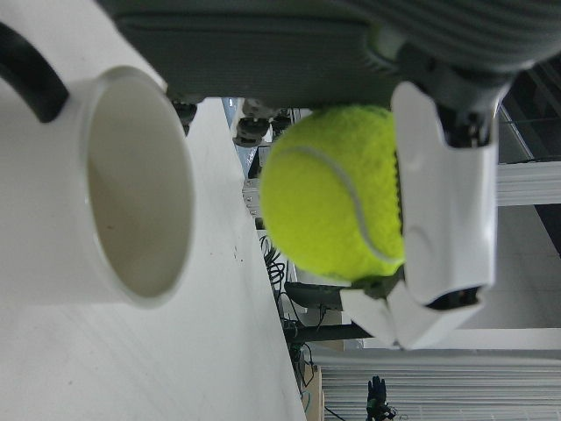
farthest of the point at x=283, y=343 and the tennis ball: The point at x=283, y=343
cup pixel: x=115, y=189
